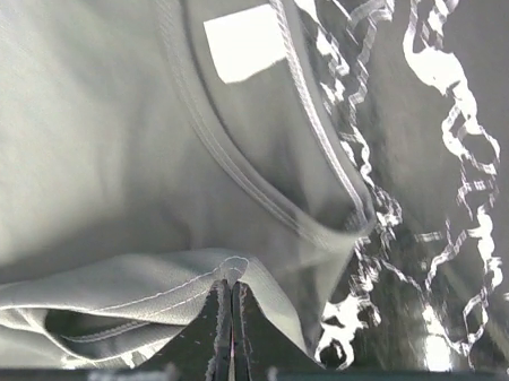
what is distance of the grey cloth near (67, 158) to the camera
Give it in centimetres. Roughly is fine. Leave out the unit.
=> 22
The small white tag near (246, 40) — how wide is it in reality? Give it in centimetres. Roughly is fine. Leave out the unit.
=> 3
Compute the depth of the small white tag near (246, 40) in camera coordinates. Give it in centimetres. Roughly is fine. Leave out the unit.
=> 20
